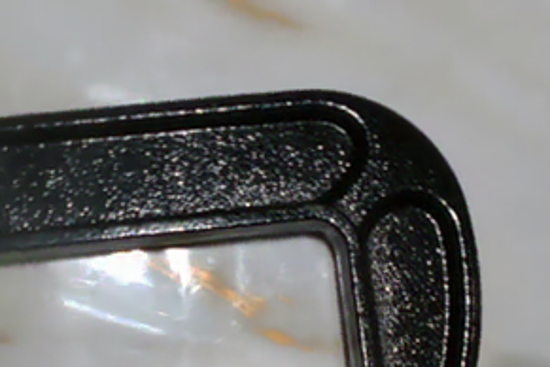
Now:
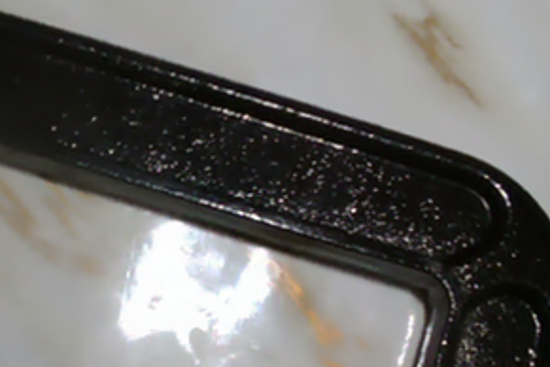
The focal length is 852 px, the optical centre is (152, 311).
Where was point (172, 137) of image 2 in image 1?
[25, 188]
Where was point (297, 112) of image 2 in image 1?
[129, 117]
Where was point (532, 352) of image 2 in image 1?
[440, 251]
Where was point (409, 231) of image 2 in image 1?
[281, 185]
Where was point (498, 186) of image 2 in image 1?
[344, 107]
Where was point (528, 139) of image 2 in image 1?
[359, 44]
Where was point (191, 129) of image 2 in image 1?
[39, 173]
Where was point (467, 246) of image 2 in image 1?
[340, 176]
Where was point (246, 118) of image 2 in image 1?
[86, 141]
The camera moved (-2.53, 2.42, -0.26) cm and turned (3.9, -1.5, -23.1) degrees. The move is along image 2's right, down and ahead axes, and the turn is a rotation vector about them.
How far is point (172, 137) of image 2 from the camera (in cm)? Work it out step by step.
In image 1: (25, 188)
Lens distortion: small
With the camera's turn undone = (25, 188) rotated by (-3.9, 1.5, 23.1) degrees = (94, 210)
Disparity in x = 94 - 172 = -78 px
Pixels from centre = 94 - 152 = -58 px
Depth = (focal length × move right - pixels from centre × move ahead) / disparity = (852 × (-2.53) - (-58) × (-0.26)) / (-78) = (-2155.56 - 15.08) / (-78) = -2170.64 / (-78) = 27.8 cm
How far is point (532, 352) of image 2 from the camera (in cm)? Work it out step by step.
In image 1: (440, 251)
Lens distortion: small
With the camera's turn undone = (440, 251) rotated by (-3.9, 1.5, 23.1) degrees = (454, 431)
Disparity in y = 431 - 352 = 79 px
Pixels from centre = 431 - 311 = 120 px
Depth = (focal length × move down - pixels from centre × move ahead) / disparity = (852 × 2.42 - 120 × (-0.26)) / 79 = (2061.84 - (-31.2)) / 79 = 2093.04 / 79 = 26.5 cm
